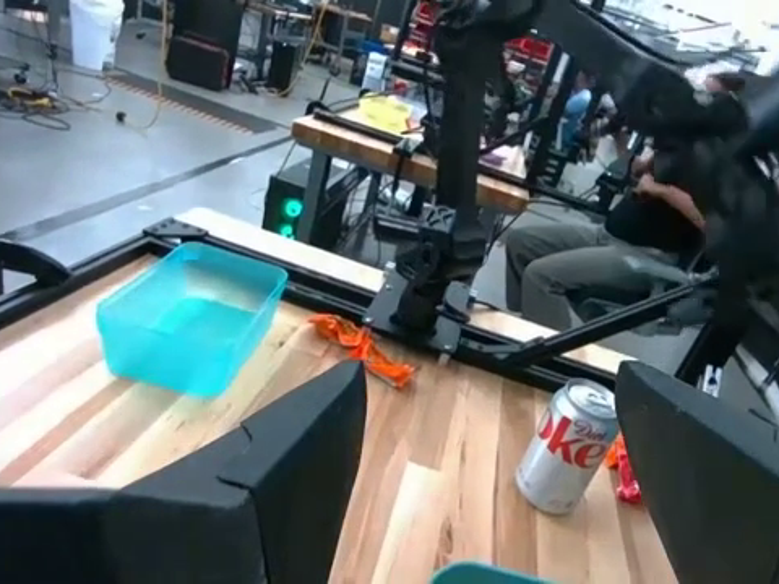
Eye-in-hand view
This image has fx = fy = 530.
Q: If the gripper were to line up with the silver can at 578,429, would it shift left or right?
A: right
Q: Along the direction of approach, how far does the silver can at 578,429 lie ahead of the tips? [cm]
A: 29.8 centimeters
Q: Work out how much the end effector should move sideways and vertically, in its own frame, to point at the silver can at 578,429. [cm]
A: 10.2 centimeters right / 21.2 centimeters down
